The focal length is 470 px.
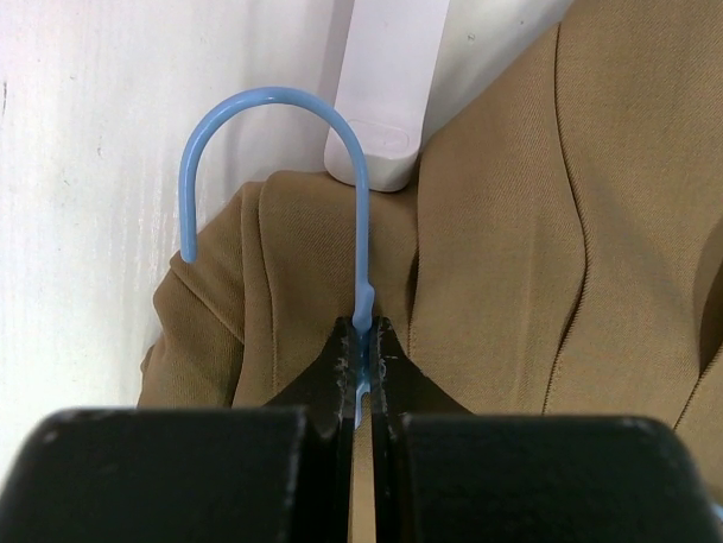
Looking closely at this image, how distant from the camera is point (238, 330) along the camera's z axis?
0.153 metres

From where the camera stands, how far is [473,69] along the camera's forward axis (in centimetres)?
16.1

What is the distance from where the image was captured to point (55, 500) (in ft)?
0.099

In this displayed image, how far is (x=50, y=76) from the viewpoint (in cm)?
15.1

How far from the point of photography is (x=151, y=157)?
158 millimetres

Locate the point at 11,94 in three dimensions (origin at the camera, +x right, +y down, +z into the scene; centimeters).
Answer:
(-11.4, -5.8, 15.1)

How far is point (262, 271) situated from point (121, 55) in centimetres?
8.4

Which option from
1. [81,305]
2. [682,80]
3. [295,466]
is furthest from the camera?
[81,305]

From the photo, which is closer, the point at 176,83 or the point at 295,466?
the point at 295,466

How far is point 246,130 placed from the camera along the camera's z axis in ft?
0.513

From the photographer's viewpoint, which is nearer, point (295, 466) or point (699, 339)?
point (295, 466)

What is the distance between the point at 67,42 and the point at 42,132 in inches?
1.19

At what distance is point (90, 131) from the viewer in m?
0.155

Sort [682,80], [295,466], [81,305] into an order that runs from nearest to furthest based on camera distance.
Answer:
1. [295,466]
2. [682,80]
3. [81,305]

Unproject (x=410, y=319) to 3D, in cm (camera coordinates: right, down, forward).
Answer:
(1.6, 1.5, 15.1)

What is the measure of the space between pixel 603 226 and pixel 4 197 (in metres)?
0.201

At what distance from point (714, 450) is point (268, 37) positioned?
0.702ft

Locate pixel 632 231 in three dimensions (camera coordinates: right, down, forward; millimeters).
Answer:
(89, -13, 148)

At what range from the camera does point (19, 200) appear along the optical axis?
159mm

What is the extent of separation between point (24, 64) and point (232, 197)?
76mm

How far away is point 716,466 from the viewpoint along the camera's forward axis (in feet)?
0.531

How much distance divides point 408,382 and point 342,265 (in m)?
0.063
